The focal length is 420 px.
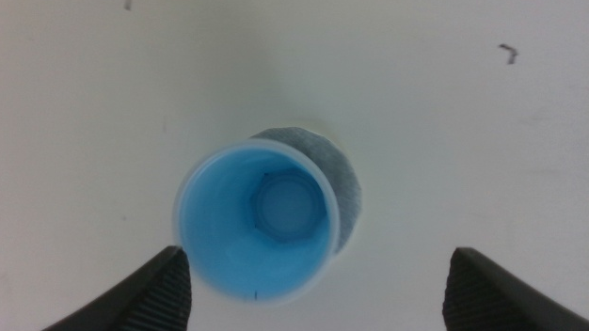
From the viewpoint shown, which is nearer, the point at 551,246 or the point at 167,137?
the point at 551,246

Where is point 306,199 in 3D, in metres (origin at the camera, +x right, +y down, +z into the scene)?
(0.007, 0.020, 0.245)

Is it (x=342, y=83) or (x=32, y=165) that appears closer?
(x=342, y=83)

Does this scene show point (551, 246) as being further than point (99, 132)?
No

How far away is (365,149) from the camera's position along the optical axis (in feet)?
0.801

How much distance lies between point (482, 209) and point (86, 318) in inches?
8.31

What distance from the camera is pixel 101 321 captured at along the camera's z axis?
0.256 ft

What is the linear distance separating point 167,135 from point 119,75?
0.049 metres

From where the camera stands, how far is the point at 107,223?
269 mm

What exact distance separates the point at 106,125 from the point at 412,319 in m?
0.218

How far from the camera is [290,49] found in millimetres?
250

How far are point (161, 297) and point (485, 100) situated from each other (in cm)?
20.3

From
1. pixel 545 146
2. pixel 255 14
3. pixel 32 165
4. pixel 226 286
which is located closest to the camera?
pixel 226 286

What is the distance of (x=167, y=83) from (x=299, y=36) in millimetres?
86

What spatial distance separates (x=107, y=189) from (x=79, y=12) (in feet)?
0.373

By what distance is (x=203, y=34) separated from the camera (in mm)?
257

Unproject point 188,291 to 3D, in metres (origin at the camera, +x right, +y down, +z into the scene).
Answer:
(-0.030, 0.036, 0.119)

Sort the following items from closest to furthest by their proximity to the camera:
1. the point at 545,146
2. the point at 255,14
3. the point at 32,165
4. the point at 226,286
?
the point at 226,286 < the point at 545,146 < the point at 255,14 < the point at 32,165

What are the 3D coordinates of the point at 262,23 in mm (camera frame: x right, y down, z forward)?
(-19, -84, 251)

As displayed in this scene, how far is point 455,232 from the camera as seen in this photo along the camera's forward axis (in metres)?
0.238

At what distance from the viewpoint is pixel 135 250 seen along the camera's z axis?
0.266 meters

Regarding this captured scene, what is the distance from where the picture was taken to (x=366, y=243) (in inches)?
9.64

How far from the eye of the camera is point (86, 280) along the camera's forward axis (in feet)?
0.891
